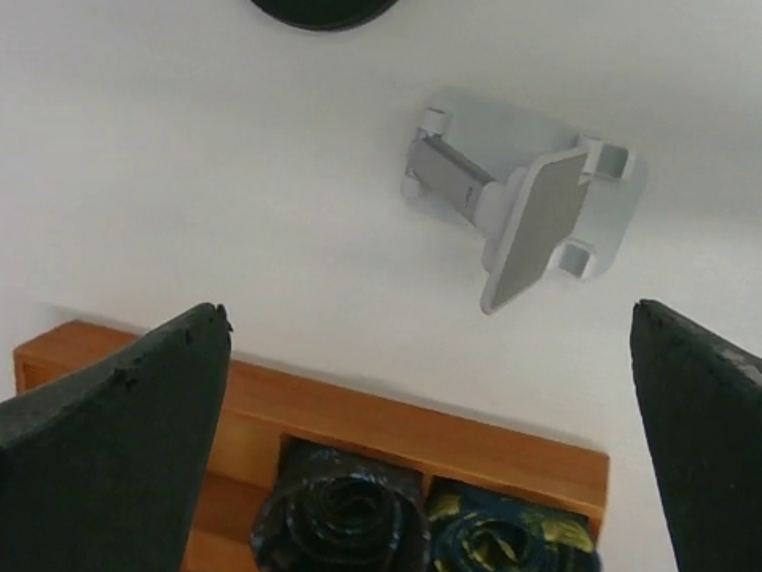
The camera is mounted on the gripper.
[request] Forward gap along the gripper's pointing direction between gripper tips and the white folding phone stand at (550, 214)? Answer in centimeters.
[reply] 10.5 cm
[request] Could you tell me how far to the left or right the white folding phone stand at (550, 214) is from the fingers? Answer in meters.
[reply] right 0.050 m
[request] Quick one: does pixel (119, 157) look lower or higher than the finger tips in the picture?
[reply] higher
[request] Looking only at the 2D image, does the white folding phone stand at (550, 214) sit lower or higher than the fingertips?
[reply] higher
